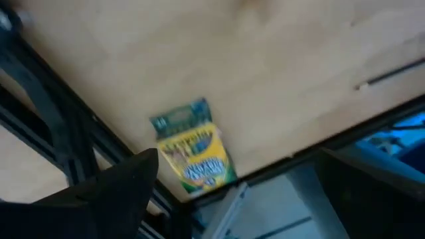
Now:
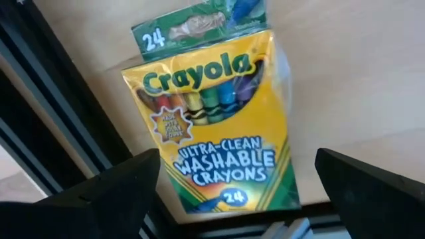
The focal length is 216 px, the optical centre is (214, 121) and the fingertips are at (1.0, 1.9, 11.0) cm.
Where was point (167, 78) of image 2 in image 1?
[175, 143]
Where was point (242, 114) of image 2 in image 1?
[207, 150]
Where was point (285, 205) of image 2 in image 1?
[231, 179]
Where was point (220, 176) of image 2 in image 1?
[202, 174]
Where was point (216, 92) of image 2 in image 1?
[196, 145]
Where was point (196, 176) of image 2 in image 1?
[192, 177]
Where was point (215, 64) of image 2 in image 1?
[194, 136]
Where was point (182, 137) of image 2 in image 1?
[184, 162]
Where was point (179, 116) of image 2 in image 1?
[182, 155]
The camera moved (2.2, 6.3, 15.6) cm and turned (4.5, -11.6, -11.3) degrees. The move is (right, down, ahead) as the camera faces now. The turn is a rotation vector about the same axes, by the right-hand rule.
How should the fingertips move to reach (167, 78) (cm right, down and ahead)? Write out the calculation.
Match in image 1: (175, 143)
Lens distortion: small
Corrected for the turn = (175, 143) rotated by (-4.5, 11.6, 11.3) degrees = (214, 156)
Shift in y = 156 − 78 = 78 px
Pixels from centre = 156 − 121 = 35 px
Depth = (focal length × move down − pixels from centre × move ahead) / shift = (216 × 6.3 − 35 × 15.6) / 78 = (1360.8 − 546) / 78 = 814.8 / 78 = 10.4 cm
Right of the camera = (x − centre x) × depth / focal length = (167 − 214) × 10.4 / 216 = -2.3 cm
Down from the camera = (y − centre y) × depth / focal length = (78 − 121) × 10.4 / 216 = -2.1 cm
From the fingertips = (right, down, depth) − fingertips = (-2.3, -2.1, 10.4) − (1.0, 1.9, 11.0) = (-3.3, -4.0, -0.6) cm
Between the fingers? no
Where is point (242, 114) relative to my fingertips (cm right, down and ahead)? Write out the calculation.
Match in image 1: (207, 150)
Lens distortion: small
Corrected for the turn = (207, 150) rotated by (-4.5, 11.6, 11.3) degrees = (244, 170)
Shift in y = 170 − 114 = 56 px
Pixels from centre = 170 − 121 = 49 px
Depth = (focal length × move down − pixels from centre × move ahead) / shift = (216 × 6.3 − 49 × 15.6) / 56 = (1360.8 − 764.4) / 56 = 596.4 / 56 = 10.7 cm
Right of the camera = (x − centre x) × depth / focal length = (242 − 214) × 10.7 / 216 = 1.4 cm
Down from the camera = (y − centre y) × depth / focal length = (114 − 121) × 10.7 / 216 = -0.3 cm
From the fingertips = (right, down, depth) − fingertips = (1.4, -0.3, 10.7) − (1.0, 1.9, 11.0) = (0.4, -2.2, -0.3) cm
Between the fingers? no
